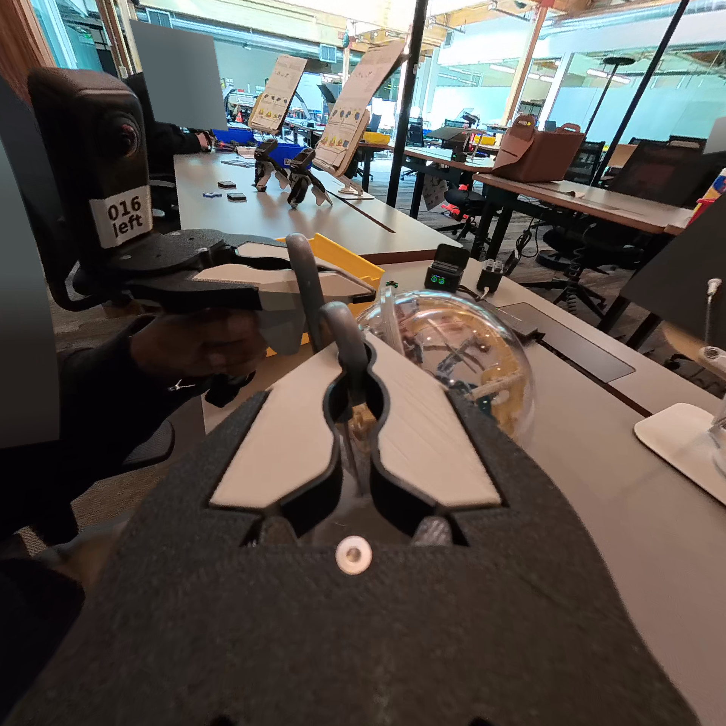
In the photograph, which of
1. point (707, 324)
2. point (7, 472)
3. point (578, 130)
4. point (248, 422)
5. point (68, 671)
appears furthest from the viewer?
point (578, 130)

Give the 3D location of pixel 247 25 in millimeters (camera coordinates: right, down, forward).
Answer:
(-1807, -5286, 4766)

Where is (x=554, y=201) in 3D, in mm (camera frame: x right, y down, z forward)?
(1044, -881, 1664)

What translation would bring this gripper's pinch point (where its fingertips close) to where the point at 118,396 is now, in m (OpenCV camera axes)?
(-0.210, 0.043, 0.109)

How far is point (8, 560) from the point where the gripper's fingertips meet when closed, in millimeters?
413

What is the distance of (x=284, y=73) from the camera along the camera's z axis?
1967mm

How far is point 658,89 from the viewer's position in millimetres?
4576

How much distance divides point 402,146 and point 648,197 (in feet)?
5.488

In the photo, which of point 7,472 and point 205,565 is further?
point 7,472

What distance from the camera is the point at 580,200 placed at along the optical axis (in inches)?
65.48

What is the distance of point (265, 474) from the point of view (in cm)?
7.0

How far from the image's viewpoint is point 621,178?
6.688 ft

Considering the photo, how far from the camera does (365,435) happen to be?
0.635 ft

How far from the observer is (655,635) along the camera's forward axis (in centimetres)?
25.2

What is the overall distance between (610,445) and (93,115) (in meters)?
0.570

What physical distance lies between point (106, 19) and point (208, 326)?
6.436 m

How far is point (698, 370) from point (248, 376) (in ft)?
8.476

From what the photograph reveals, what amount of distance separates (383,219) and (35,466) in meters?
1.053

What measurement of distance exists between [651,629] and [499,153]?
2.512 m

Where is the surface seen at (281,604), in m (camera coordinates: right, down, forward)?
(-0.012, 0.037, 0.046)

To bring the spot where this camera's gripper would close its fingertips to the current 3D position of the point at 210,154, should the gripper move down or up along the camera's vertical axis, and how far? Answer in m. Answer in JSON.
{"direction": "up", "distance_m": 1.215}

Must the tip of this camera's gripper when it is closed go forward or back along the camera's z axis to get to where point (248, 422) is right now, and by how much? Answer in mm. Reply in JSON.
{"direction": "back", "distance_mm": 68}

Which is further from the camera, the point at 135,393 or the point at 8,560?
the point at 8,560

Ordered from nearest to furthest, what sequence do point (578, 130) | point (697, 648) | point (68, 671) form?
point (68, 671) < point (697, 648) < point (578, 130)

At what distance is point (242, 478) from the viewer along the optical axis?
0.069m

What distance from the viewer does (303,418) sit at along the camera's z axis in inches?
3.36

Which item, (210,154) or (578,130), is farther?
(578,130)
